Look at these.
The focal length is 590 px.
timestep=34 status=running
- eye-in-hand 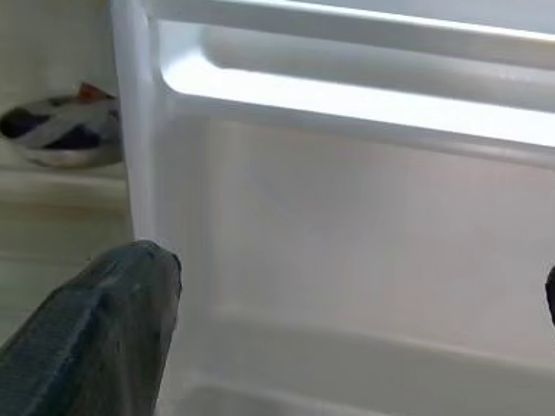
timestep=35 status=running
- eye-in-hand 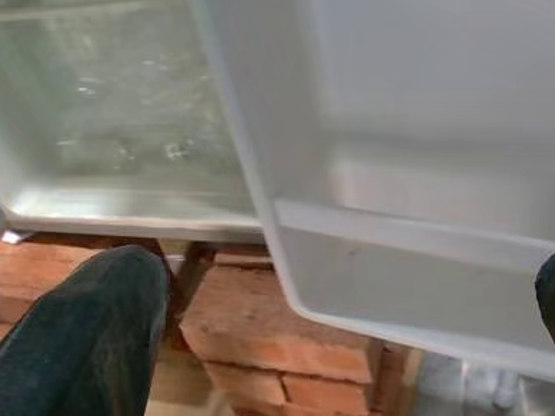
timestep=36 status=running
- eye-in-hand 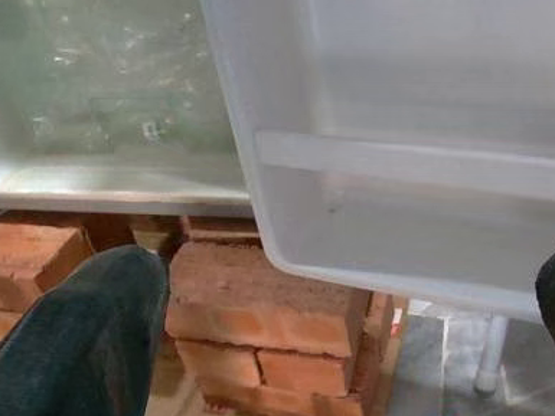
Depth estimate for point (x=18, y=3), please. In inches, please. 27 inches
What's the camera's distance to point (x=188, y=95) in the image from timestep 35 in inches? 27 inches
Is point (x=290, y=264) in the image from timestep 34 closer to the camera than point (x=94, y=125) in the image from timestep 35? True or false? true
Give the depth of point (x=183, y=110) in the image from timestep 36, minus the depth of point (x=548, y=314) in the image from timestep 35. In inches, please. 24 inches
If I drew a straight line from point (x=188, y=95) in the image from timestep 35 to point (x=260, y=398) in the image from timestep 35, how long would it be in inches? 15 inches
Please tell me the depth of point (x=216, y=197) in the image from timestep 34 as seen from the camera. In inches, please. 16 inches
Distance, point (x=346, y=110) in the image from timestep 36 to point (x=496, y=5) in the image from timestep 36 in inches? 5 inches
